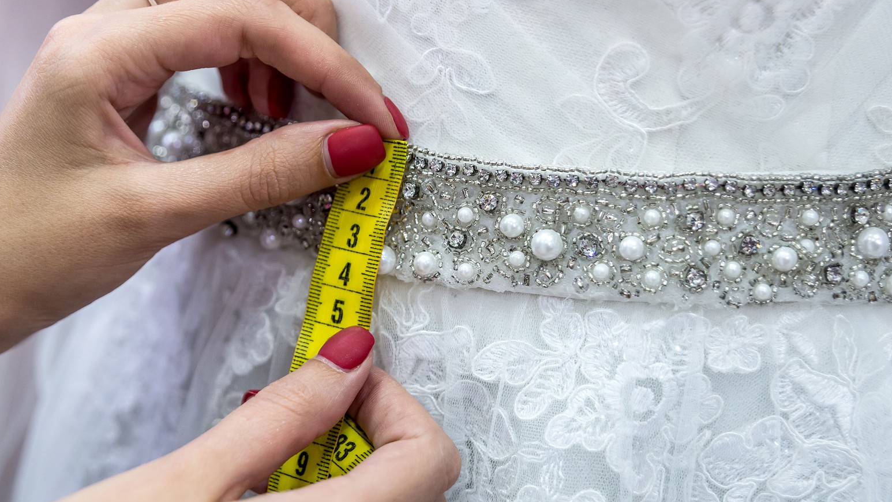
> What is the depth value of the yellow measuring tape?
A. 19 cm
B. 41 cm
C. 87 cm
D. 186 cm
A
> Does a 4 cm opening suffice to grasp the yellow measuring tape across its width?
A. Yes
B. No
A
